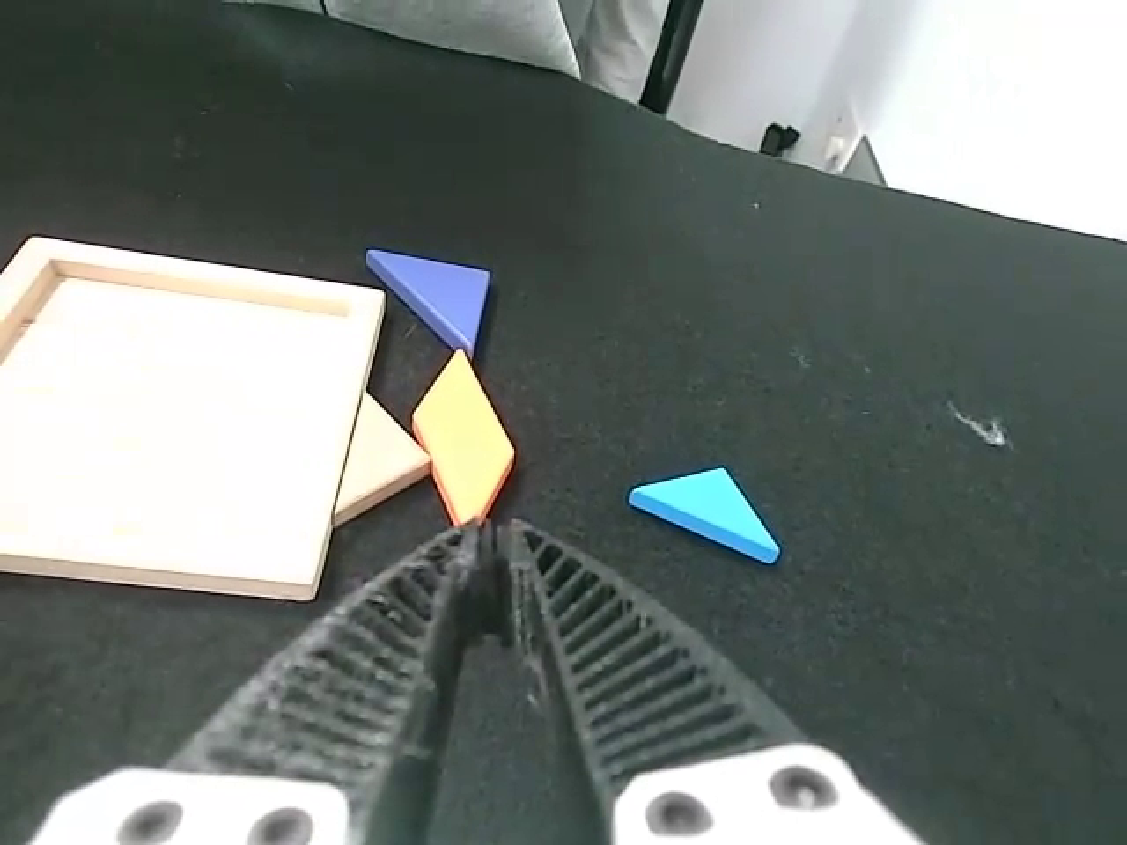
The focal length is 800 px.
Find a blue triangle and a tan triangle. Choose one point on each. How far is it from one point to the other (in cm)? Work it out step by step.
Blue triangle: pixel (701, 502), depth ≈ 25.2 cm
Tan triangle: pixel (384, 462), depth ≈ 24.1 cm
Difference in the image plane ≈ 9.9 cm
Depth difference = 25.2 − 24.1 = 1.1 cm
Total distance = √(difference in the image plane² + depth difference²) = √(9.9² + 1.1²) = 10.0 cm
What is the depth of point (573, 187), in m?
0.386
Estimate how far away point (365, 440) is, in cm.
24.6
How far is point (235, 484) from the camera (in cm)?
23.0
